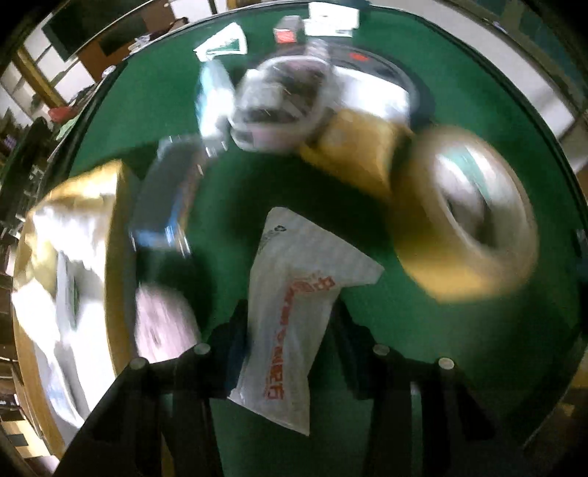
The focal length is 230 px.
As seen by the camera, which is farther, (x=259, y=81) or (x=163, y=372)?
(x=259, y=81)

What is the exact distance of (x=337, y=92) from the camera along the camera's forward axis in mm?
182

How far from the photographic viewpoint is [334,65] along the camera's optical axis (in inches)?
8.28

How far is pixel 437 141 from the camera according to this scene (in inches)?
4.34

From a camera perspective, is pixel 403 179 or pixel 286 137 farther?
pixel 286 137

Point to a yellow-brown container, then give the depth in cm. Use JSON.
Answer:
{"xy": [107, 176], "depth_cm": 14.8}

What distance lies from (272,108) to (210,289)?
143 millimetres

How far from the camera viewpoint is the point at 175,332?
11.4cm

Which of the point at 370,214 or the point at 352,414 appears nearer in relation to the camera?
the point at 352,414

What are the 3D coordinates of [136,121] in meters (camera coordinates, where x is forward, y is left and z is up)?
(0.219, 0.213, 0.174)

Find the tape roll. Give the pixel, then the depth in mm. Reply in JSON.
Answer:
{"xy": [467, 217], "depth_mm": 125}

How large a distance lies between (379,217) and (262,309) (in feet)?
0.337

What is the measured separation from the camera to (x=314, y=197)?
160 mm

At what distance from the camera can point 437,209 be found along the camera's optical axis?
98 millimetres

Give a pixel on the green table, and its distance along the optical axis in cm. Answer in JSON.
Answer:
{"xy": [239, 205], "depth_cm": 16.4}

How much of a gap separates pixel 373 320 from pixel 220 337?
9.5 centimetres

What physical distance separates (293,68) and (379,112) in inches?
3.53

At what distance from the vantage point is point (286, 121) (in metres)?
0.146

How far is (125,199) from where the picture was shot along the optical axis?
146 mm

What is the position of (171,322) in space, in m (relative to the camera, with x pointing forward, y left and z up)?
(0.114, 0.070, -0.044)
